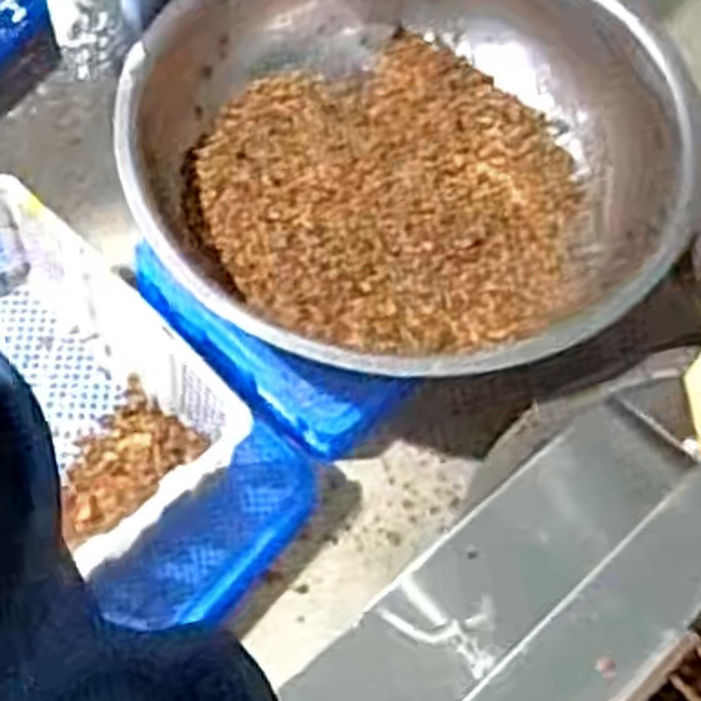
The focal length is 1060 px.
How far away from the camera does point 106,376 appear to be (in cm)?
137.9

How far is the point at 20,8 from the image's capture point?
5.740 ft

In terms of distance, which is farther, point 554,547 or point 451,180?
point 451,180

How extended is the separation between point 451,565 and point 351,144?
3.342 ft

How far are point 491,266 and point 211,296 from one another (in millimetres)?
380

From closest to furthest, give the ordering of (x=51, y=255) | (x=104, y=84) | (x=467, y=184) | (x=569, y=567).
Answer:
(x=569, y=567)
(x=51, y=255)
(x=467, y=184)
(x=104, y=84)

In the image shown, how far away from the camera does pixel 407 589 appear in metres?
0.624

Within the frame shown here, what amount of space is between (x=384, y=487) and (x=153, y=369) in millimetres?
343

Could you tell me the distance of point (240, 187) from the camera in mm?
1498

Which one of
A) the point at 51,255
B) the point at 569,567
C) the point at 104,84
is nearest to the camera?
the point at 569,567

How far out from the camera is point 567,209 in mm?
1532

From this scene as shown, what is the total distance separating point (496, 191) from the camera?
151.7 cm

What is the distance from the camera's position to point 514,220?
59.30 inches

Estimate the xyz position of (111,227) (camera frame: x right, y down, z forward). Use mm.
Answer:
(-337, -173, 1473)

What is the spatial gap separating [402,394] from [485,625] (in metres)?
0.834

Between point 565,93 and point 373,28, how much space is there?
301 mm

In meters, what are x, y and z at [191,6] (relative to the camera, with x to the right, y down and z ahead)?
(-0.230, -0.498, 1.521)

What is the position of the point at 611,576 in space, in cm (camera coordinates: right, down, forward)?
(14.7, 12.9, 62.9)

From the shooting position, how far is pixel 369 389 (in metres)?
1.435

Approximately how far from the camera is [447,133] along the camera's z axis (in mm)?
1557

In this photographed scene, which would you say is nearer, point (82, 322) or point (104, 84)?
point (82, 322)

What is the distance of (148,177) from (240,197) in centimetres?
14.0
